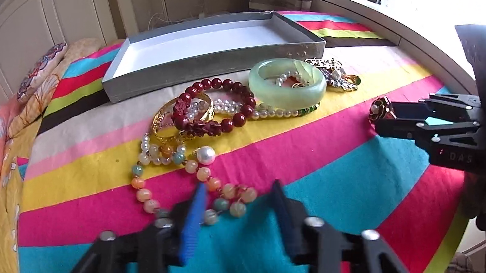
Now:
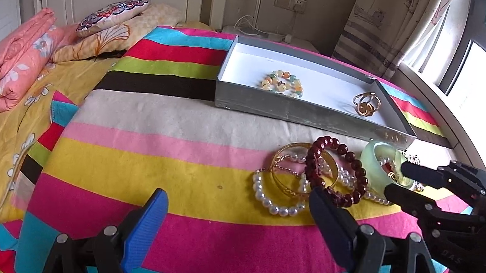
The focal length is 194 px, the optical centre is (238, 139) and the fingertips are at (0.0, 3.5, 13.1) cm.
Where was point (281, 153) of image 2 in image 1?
[161, 113]
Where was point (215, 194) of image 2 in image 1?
[114, 167]
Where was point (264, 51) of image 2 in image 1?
[157, 38]
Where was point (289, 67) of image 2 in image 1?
[181, 41]
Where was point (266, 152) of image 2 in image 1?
[151, 118]
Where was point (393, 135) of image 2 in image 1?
[297, 50]
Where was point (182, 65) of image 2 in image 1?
[91, 84]
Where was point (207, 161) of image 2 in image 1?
[108, 146]
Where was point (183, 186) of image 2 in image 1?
[93, 171]
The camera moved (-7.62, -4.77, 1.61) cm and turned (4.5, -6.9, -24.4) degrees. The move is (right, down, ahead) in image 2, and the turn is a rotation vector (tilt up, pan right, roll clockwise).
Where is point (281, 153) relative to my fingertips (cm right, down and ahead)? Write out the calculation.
Same point in image 1: (161, 113)
Lens distortion: small
Corrected for the turn = (161, 113) rotated by (-4.5, 6.9, 24.4) degrees = (200, 105)
Shift in x = 200 - 281 = -81 px
Pixels from centre = 200 - 238 = -38 px
Depth = (focal length * move right - pixels from centre * move ahead) / shift = (194 * (-7.62) - (-38) * 1.61) / (-81) = (-1478.28 - (-61.18)) / (-81) = -1417.1 / (-81) = 17.5 cm
Right of the camera ~ 4.0 cm
Down from the camera ~ 1.4 cm
From the fingertips = (right, down, depth) - fingertips = (4.0, 1.4, 17.5) - (0.0, 3.5, 13.1) = (4.0, -2.1, 4.4) cm
Is that point where the fingertips would close? no
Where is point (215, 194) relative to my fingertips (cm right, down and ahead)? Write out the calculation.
Same point in image 1: (114, 167)
Lens distortion: too large to triangulate
Estimated depth ~ 13.8 cm
Right of the camera ~ -1.7 cm
Down from the camera ~ 4.1 cm
From the fingertips = (right, down, depth) - fingertips = (-1.7, 4.1, 13.8) - (0.0, 3.5, 13.1) = (-1.7, 0.6, 0.7) cm
Is that point where the fingertips would close? maybe
